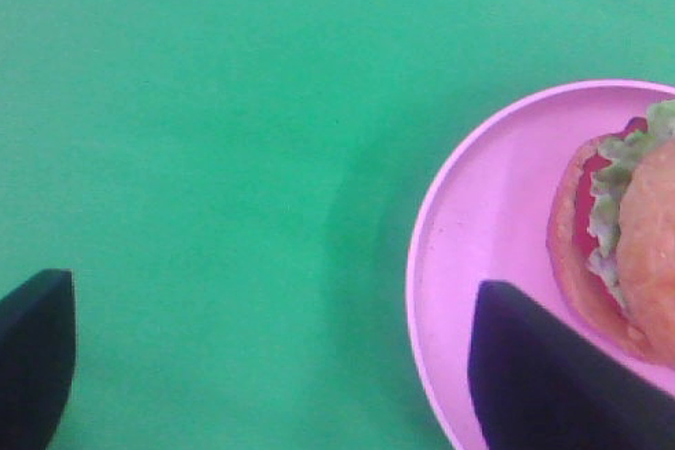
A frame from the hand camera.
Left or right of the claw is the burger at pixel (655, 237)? My answer: right.
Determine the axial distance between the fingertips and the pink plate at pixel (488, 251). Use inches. Roughly 6.7in.
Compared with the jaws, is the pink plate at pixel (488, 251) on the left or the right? My answer: right.
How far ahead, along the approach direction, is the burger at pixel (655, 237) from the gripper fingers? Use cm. Approx. 11.0cm.
